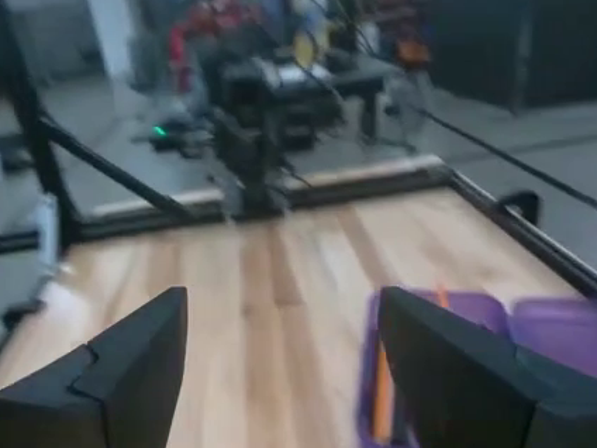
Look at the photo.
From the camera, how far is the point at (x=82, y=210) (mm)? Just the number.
954

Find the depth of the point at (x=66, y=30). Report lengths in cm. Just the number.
436.2

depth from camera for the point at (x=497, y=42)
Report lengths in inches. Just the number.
159.6

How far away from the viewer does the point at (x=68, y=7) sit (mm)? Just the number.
4286

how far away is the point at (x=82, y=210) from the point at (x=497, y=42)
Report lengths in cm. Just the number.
404.1

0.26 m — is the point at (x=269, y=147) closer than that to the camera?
No.

